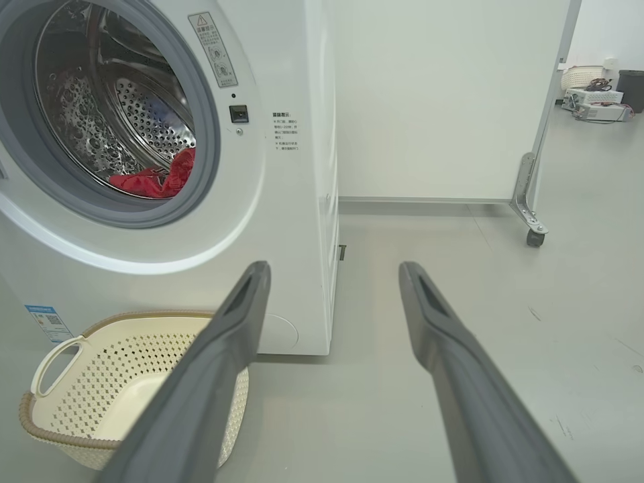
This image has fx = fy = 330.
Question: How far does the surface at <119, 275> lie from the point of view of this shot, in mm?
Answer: 529mm.

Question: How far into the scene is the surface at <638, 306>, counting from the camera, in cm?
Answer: 69.8cm.

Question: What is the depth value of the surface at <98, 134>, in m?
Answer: 0.721m.

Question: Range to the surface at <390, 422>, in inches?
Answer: 20.0in.

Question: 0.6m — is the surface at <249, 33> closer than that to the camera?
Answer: Yes.

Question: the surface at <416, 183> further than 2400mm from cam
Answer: No.

